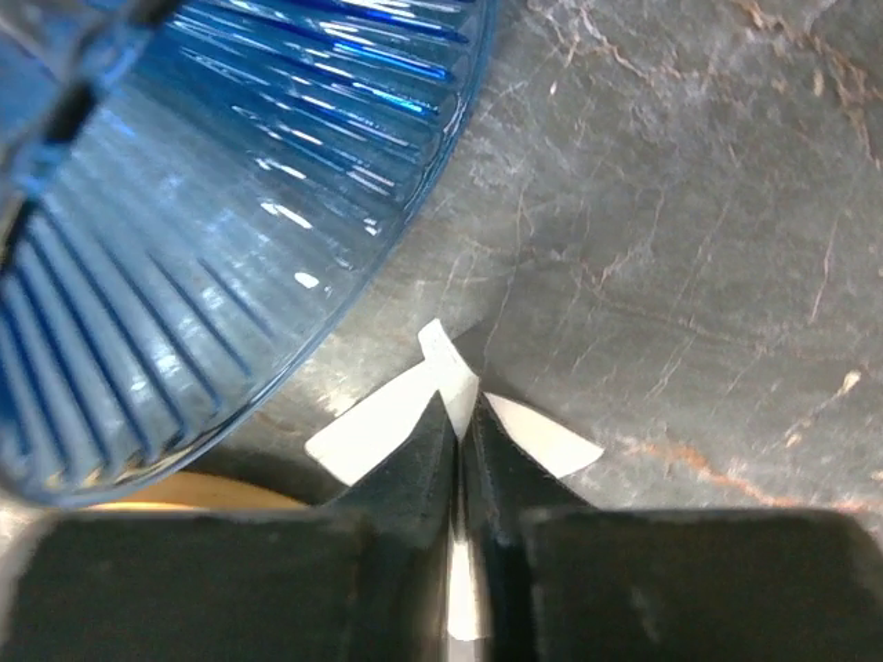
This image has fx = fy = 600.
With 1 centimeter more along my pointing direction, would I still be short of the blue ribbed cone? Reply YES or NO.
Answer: YES
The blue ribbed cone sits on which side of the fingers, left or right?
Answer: left
